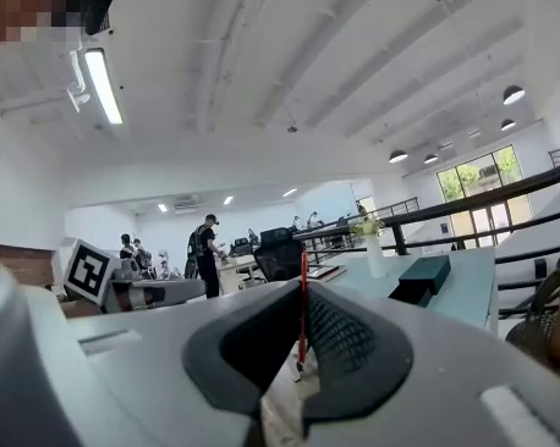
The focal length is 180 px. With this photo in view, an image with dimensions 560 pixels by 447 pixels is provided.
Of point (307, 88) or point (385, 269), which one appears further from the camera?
point (307, 88)

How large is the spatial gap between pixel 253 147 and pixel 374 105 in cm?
338.4

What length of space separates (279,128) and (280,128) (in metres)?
0.033

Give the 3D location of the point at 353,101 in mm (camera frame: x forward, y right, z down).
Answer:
(3645, 1773, -2957)

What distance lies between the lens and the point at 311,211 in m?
5.772

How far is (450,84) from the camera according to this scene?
2580 mm

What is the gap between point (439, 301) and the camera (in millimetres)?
486

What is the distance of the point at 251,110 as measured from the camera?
11.271 feet

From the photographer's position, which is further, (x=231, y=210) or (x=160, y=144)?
(x=231, y=210)

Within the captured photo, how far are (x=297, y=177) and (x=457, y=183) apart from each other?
209.52 inches

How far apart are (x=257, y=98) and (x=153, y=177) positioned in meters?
2.540

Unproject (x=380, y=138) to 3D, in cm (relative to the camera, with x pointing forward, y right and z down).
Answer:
(512.5, 334.8, -278.1)

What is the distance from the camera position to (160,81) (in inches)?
81.22

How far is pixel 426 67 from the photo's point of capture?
232.8cm

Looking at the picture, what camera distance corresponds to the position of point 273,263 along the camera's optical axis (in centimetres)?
176.2

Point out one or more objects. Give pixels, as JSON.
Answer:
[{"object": "thin red stick", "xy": [303, 263]}]

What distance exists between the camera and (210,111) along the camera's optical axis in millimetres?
2859

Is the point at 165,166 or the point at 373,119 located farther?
the point at 373,119
